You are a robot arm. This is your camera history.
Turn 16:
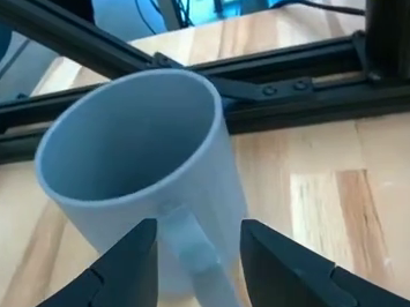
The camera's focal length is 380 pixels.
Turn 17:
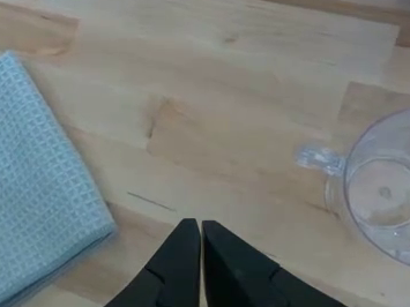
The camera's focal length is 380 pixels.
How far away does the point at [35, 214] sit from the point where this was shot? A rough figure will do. 27 cm
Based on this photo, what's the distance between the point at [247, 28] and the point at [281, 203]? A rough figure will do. 13 cm
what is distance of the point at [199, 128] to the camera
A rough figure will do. 28 cm
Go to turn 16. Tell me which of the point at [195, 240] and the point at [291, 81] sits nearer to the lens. the point at [195, 240]
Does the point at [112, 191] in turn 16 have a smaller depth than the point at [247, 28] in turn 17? yep
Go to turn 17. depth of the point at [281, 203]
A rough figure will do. 26 cm
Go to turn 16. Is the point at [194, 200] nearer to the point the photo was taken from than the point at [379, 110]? yep
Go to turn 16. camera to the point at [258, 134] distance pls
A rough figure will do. 27 cm
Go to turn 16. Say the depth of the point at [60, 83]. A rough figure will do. 40 cm
